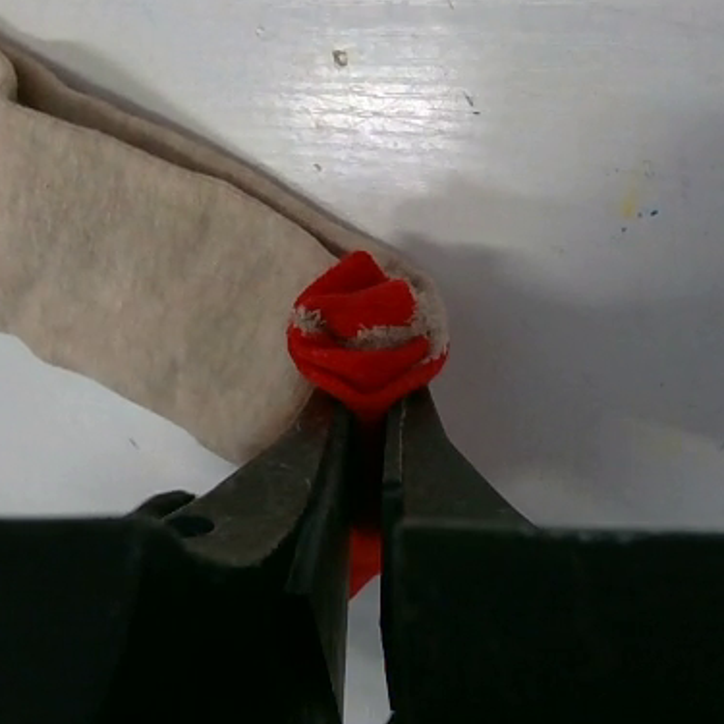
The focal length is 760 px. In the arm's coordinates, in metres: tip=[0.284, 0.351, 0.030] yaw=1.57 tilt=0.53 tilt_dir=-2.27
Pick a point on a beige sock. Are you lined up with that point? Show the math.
Beige sock: at (103, 238)
Where the gripper would land: (411, 342)
Offset right in the picture ≈ -0.072 m
Offset up in the picture ≈ 0.016 m
Picture right, in the arm's axes = (cos(yaw), sin(yaw)) = (cos(1.57), sin(1.57)) = (0.001, 1.000)
Picture up, in the arm's axes = (-sin(yaw), cos(yaw)) = (-1.000, 0.001)
Move = offset right · picture right + offset up · picture up = -0.072 · (0.001, 1.000) + 0.016 · (-1.000, 0.001) = (-0.016, -0.072) m
New position = tip + move = (0.284, 0.351) + (-0.016, -0.072) = (0.268, 0.279) m
Length of the move = √((-0.016)² + (-0.072)²) = 0.074 m
Lined up (within 0.02 m)? 0.074 ≥ 0.02, so no
